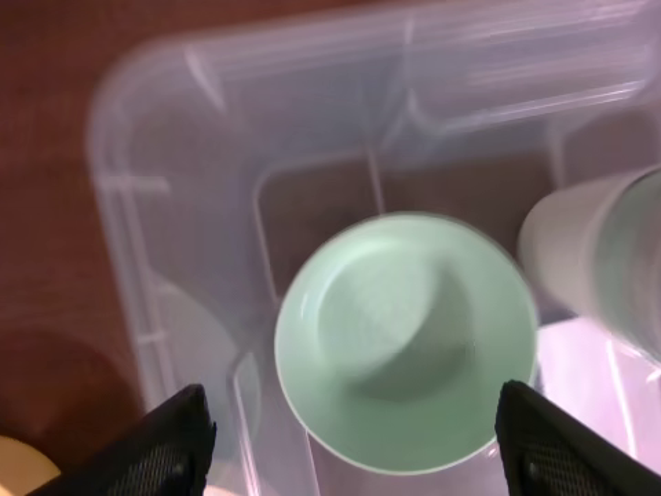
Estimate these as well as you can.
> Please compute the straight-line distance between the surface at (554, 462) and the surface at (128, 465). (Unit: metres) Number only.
0.064
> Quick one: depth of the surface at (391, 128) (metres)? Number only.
0.243
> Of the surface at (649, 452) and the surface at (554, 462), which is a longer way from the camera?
surface at (649, 452)
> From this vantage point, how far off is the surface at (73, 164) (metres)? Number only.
0.257
